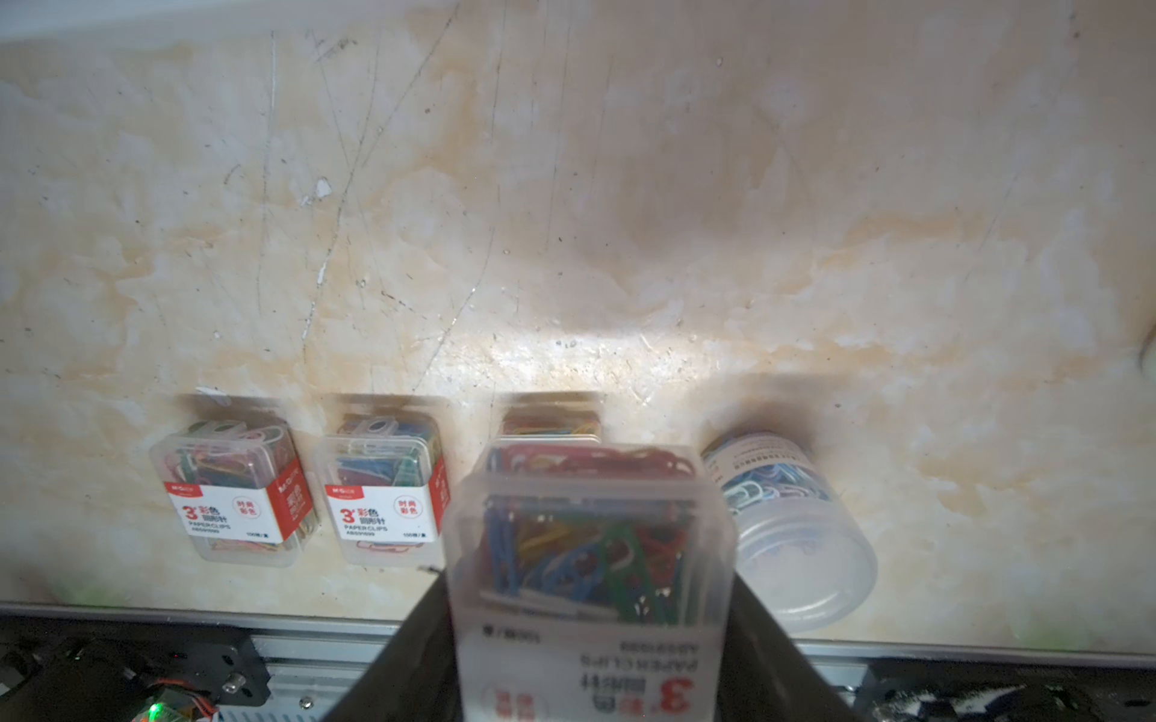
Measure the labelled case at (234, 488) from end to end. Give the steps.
True size ≈ 7.4 cm
Edge pixels: (211, 420), (261, 565)
Size in the image = sqrt((261 - 211)^2 + (565 - 420)^2) = 153 px
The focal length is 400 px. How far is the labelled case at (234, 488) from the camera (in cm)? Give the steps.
Distance = focal length * true size / size in the image = 400 * 7.4 / 153 = 19.3 cm
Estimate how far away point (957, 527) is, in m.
0.211
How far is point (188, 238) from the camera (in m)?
0.168
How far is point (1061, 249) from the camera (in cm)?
15.6
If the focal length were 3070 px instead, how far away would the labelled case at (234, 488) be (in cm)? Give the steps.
Distance = focal length * true size / size in the image = 3070 * 7.4 / 153 = 148.5 cm
